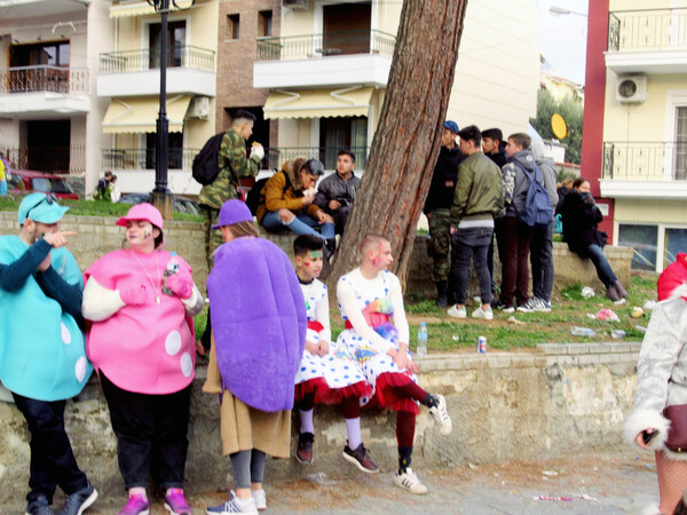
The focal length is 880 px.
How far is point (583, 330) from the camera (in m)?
9.10
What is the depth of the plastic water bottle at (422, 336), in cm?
710.0
